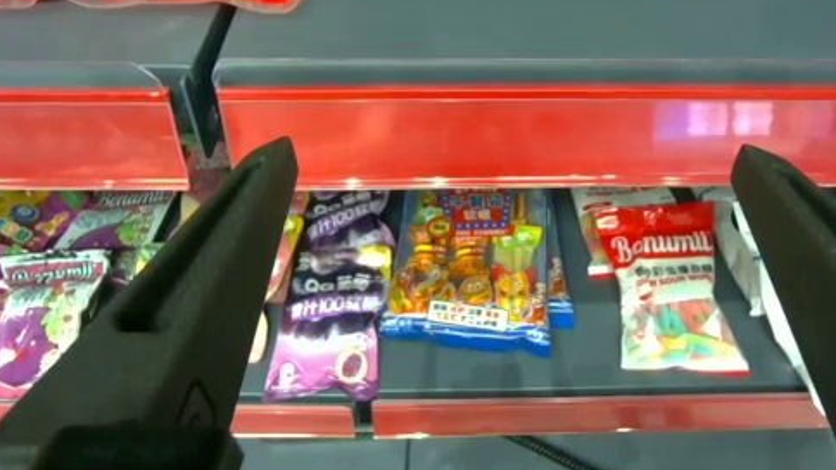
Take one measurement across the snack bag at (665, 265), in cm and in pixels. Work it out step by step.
True size ≈ 16.5 cm
Endpoints: (655, 207), (684, 366)
Size in the image = √((684 - 655)² + (366 - 207)²) = 162 px
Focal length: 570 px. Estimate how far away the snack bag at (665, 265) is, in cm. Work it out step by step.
Distance from the camera = focal length · true size / size in the image = 570 · 16.5 / 162 = 58.1 cm
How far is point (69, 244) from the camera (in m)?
0.594
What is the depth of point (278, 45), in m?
0.207
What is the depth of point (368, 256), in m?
0.576
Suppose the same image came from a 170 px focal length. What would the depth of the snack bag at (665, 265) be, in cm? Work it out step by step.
Distance from the camera = focal length · true size / size in the image = 170 · 16.5 / 162 = 17.3 cm
